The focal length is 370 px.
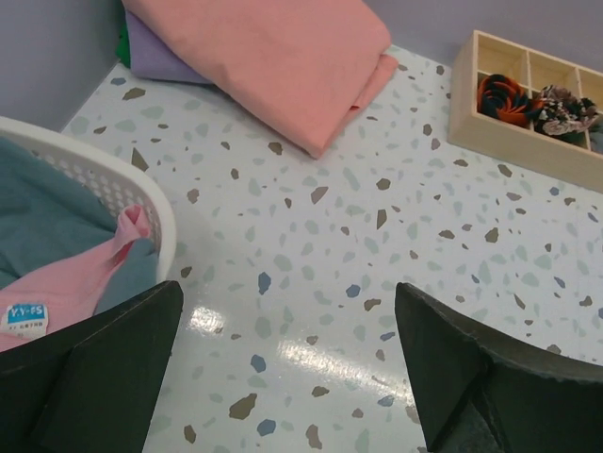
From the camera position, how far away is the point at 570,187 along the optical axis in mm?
479

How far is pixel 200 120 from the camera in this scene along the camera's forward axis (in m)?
0.415

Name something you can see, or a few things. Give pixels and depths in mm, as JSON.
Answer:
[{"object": "pink t-shirt", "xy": [66, 284], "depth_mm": 269}, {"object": "lavender t-shirt", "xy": [155, 57], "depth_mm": 403}, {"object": "crumpled teal t-shirt", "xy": [38, 217], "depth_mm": 298}]

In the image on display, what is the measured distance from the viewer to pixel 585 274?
0.427 m

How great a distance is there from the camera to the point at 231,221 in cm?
37.2

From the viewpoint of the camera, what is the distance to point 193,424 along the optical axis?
0.294m

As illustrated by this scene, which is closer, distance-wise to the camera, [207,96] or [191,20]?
[191,20]

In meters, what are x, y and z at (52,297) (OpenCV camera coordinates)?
(-0.184, 0.049, 0.261)

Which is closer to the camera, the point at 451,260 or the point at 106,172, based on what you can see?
the point at 106,172

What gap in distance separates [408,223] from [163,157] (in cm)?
27.5

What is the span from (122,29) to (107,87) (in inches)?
3.10

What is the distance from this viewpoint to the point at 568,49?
1.641ft

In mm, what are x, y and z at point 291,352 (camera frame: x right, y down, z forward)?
(-14, 111, 331)

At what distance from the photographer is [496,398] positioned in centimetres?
7.2

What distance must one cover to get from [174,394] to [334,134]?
306mm

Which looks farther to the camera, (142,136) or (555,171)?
(555,171)

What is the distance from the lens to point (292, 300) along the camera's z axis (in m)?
0.351

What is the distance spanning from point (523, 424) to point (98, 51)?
50.8cm
